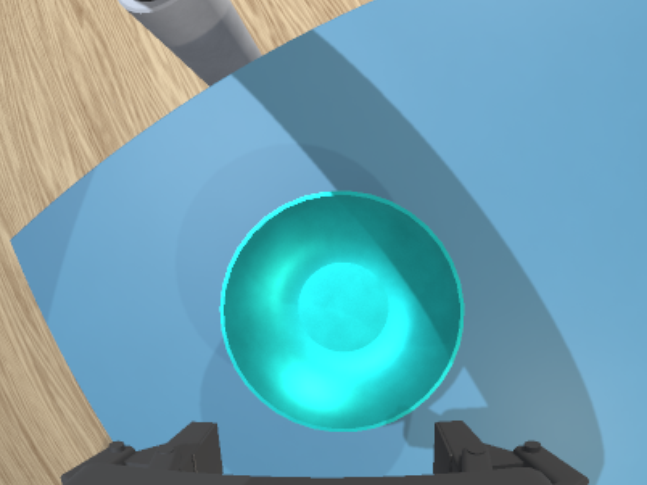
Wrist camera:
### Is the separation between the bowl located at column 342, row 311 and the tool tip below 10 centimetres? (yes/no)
No.

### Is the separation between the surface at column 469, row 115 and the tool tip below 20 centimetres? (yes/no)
No.

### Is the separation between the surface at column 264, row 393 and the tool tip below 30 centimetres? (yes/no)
Yes.

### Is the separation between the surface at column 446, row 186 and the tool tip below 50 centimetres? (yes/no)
Yes.

